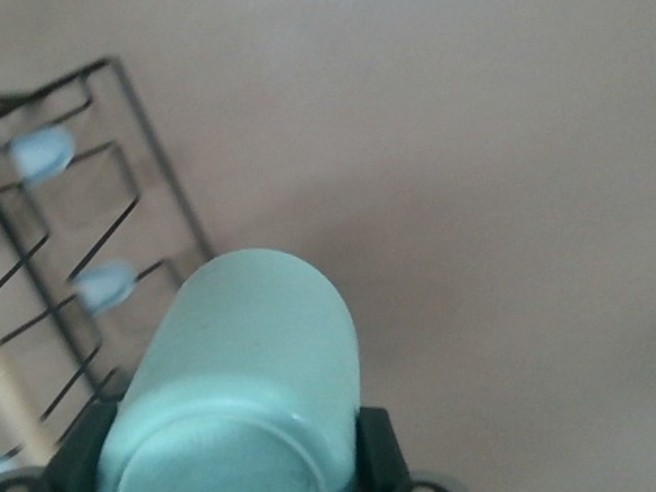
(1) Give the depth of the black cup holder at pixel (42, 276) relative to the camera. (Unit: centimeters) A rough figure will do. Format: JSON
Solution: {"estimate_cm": 43}
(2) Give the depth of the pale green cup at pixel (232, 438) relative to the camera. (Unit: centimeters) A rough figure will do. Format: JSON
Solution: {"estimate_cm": 12}
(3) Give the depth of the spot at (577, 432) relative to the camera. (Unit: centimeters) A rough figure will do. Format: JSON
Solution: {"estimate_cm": 46}
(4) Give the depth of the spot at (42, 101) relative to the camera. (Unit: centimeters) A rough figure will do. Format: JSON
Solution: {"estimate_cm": 40}
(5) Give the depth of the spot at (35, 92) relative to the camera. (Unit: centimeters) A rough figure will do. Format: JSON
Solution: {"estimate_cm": 39}
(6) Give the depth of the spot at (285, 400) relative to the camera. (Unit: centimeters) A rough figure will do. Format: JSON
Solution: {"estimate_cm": 13}
